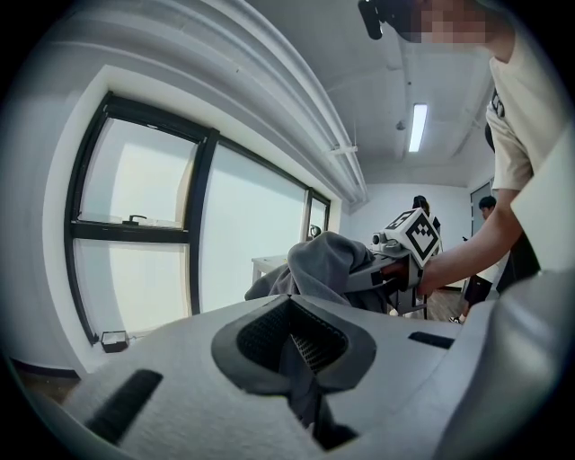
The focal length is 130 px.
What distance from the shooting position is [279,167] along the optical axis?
1616mm

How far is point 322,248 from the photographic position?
17.4cm

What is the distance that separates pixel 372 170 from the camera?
10.649ft

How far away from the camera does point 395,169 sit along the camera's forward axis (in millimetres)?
2889

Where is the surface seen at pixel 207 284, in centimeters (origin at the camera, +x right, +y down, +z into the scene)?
(-74.8, 50.7, 108.9)

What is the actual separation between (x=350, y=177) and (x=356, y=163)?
50.6 cm

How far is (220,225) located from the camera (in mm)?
1169

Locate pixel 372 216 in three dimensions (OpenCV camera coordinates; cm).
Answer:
(218.2, -34.8, 319.5)

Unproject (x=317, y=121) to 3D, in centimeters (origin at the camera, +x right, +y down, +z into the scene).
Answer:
(27.1, -100.7, 105.6)

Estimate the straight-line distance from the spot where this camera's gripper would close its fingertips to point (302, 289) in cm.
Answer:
3.3

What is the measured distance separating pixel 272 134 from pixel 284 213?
1.019m

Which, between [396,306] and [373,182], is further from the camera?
[373,182]

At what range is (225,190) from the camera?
45.98 inches

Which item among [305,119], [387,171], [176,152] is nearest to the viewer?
[176,152]

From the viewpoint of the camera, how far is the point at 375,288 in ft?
0.581

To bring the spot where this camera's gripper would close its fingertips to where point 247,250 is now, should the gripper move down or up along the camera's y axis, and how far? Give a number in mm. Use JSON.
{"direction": "down", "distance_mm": 174}

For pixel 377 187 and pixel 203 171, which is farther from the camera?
pixel 377 187

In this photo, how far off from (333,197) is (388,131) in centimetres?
185.0

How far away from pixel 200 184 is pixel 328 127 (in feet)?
4.172

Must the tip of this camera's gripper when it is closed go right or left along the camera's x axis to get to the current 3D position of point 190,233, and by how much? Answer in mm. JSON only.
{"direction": "left", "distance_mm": 736}

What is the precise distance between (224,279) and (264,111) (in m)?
1.625

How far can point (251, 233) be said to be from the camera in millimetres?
1453

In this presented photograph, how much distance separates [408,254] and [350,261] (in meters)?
0.086

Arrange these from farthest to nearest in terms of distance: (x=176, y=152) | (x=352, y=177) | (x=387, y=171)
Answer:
(x=387, y=171) → (x=352, y=177) → (x=176, y=152)

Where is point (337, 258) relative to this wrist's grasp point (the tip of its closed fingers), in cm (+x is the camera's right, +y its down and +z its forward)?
(5.5, -1.6, 5.7)

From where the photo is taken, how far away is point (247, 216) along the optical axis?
1.401 m

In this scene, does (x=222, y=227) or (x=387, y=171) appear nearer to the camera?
(x=222, y=227)
